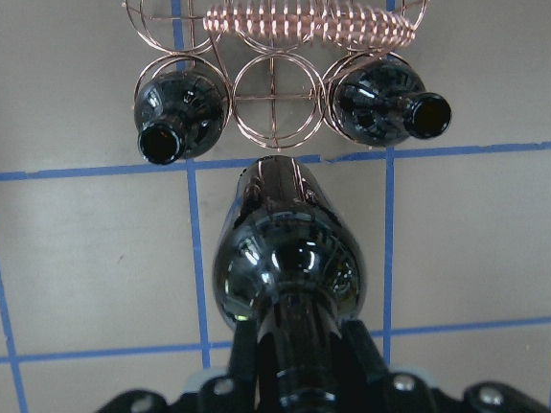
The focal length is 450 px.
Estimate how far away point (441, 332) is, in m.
0.588
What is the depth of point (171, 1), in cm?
48.3
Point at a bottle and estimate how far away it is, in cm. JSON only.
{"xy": [382, 105], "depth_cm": 32.8}
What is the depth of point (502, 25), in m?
0.504
